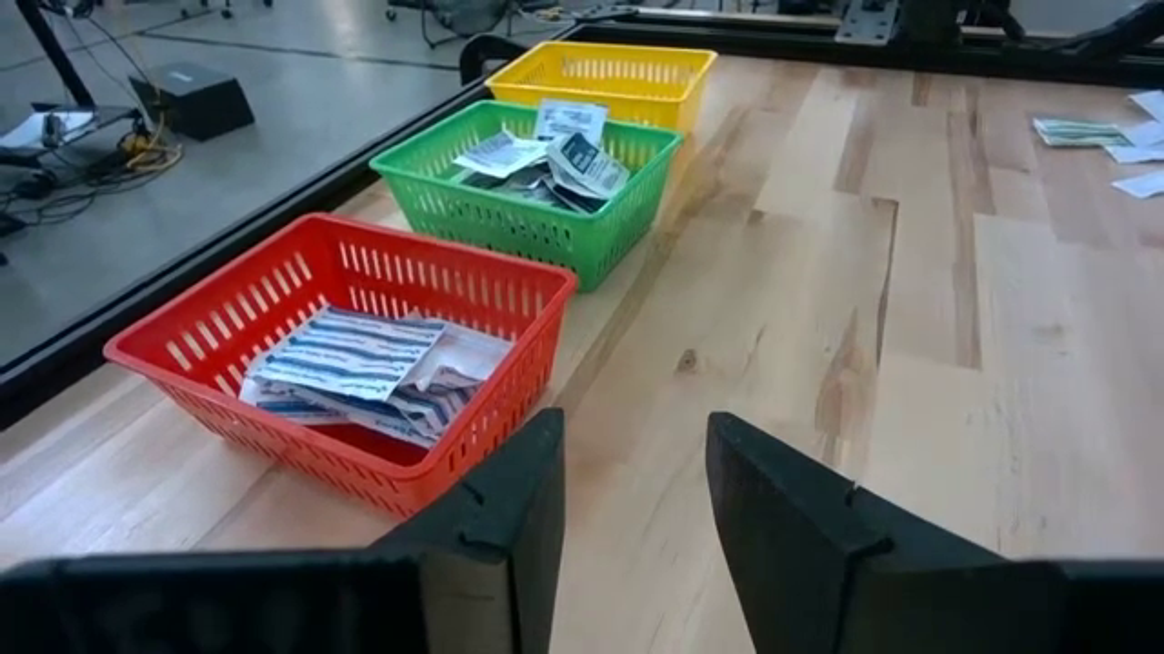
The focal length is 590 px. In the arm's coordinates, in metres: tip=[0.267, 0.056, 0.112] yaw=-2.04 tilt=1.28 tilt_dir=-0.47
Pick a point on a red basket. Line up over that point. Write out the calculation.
Red basket: at (337, 262)
Going straight down, the gripper lands: below the image
Offset right in the image ≈ -0.139 m
Offset up in the image ≈ 0.184 m
Image right, in the arm's axes = (cos(yaw), sin(yaw)) = (cos(-2.04), sin(-2.04)) = (-0.452, -0.892)
Image up, in the arm's axes = (-sin(yaw), cos(yaw)) = (0.892, -0.452)
Move = offset right * image right + offset up * image up = -0.139 * (-0.452, -0.892) + 0.184 * (0.892, -0.452) = (0.227, 0.041) m
Goal = tip + move = (0.267, 0.056) + (0.227, 0.041) = (0.494, 0.097) m
Length of the move = sqrt(0.227^2 + 0.041^2) = 0.231 m
Lined up to begin with (within 0.02 m)? 0.231 >= 0.02, so no
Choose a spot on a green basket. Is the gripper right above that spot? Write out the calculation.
Green basket: at (579, 242)
Going straight down, the gripper lands: below the image
Offset right in the image ≈ -0.016 m
Offset up in the image ≈ 0.197 m
Image right, in the arm's axes = (cos(yaw), sin(yaw)) = (cos(-2.04), sin(-2.04)) = (-0.452, -0.892)
Image up, in the arm's axes = (-sin(yaw), cos(yaw)) = (0.892, -0.452)
Move = offset right * image right + offset up * image up = -0.016 * (-0.452, -0.892) + 0.197 * (0.892, -0.452) = (0.183, -0.075) m
Goal = tip + move = (0.267, 0.056) + (0.183, -0.075) = (0.450, -0.019) m
Length of the move = sqrt(0.183^2 + (-0.075)^2) = 0.198 m
Lined up (within 0.02 m)? 0.198 >= 0.02, so no
